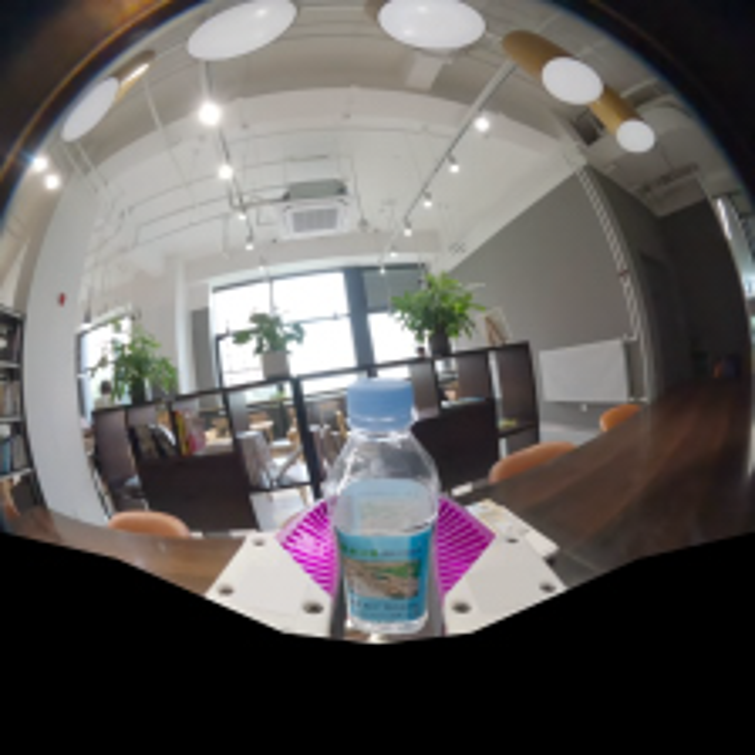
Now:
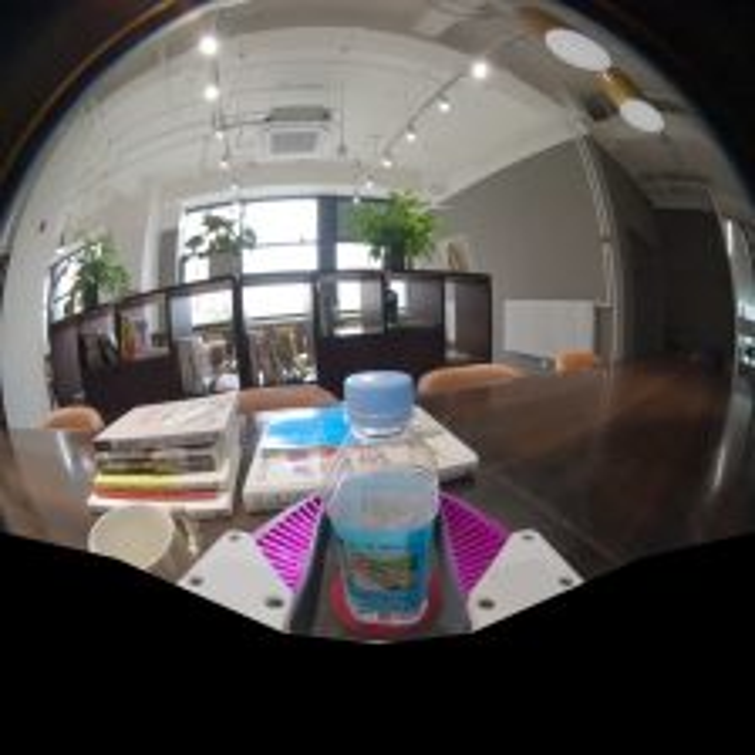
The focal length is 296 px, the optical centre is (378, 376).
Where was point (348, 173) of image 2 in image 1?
[370, 243]
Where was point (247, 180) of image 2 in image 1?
[273, 258]
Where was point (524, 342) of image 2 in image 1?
[562, 390]
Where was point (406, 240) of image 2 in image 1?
[449, 324]
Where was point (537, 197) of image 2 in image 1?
[553, 241]
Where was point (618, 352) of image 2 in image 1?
[650, 382]
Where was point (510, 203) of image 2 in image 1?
[529, 253]
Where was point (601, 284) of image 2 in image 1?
[626, 319]
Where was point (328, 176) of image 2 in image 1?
[352, 248]
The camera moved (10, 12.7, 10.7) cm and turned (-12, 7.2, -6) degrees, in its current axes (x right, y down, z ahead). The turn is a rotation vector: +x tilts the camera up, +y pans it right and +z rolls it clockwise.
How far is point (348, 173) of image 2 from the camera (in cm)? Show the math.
Same point in image 1: (370, 243)
Lens distortion: too large to triangulate
Depth: about 479.4 cm
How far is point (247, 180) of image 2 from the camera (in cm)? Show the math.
Same point in image 1: (273, 258)
Lens distortion: too large to triangulate
Depth: about 425.1 cm
